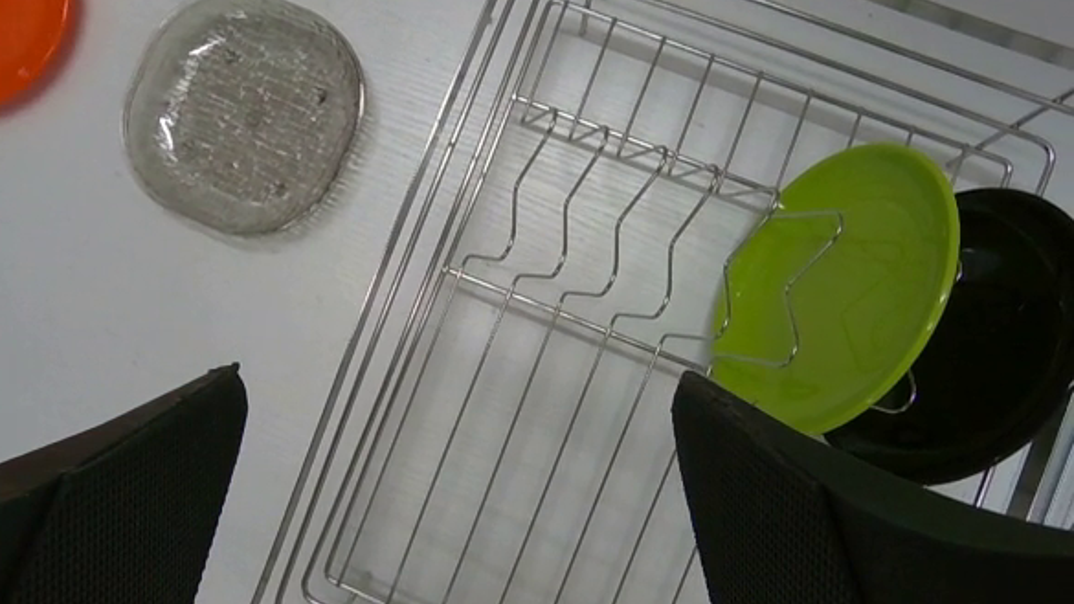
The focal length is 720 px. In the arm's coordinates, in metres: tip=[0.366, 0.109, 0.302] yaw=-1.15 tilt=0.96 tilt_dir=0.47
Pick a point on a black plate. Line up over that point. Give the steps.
Black plate: pixel (994, 369)
Spot straight below the gripper: (514, 365)
Offset right in the image ≈ 0.212 m
Offset up in the image ≈ 0.001 m
Image right, in the arm's axes = (cos(yaw), sin(yaw)) = (cos(-1.15), sin(-1.15)) = (0.408, -0.913)
Image up, in the arm's axes = (-sin(yaw), cos(yaw)) = (0.913, 0.408)
Move = offset right * image right + offset up * image up = 0.212 * (0.408, -0.913) + 0.001 * (0.913, 0.408) = (0.087, -0.193) m
Goal = tip + move = (0.366, 0.109) + (0.087, -0.193) = (0.453, -0.084) m
Distance to move = sqrt(0.087^2 + (-0.193)^2) = 0.212 m
Lined up to begin with (within 0.02 m)? 0.212 >= 0.02, so no
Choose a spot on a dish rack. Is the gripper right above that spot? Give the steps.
Dish rack: pixel (483, 570)
Spot straight below the gripper: (514, 365)
Offset right in the image ≈ -0.018 m
Offset up in the image ≈ -0.123 m
Image right, in the arm's axes = (cos(yaw), sin(yaw)) = (cos(-1.15), sin(-1.15)) = (0.408, -0.913)
Image up, in the arm's axes = (-sin(yaw), cos(yaw)) = (0.913, 0.408)
Move = offset right * image right + offset up * image up = -0.018 * (0.408, -0.913) + (-0.123) * (0.913, 0.408) = (-0.120, -0.034) m
Goal = tip + move = (0.366, 0.109) + (-0.120, -0.034) = (0.246, 0.075) m
Distance to move = sqrt((-0.120)^2 + (-0.034)^2) = 0.125 m
Lined up (within 0.02 m)? 0.125 >= 0.02, so no
